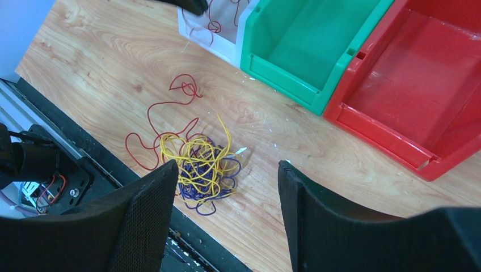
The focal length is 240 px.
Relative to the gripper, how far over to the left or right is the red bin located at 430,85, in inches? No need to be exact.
Best guess: 9in right.
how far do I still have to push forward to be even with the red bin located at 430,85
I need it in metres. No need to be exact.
0.13m in the pointing direction.
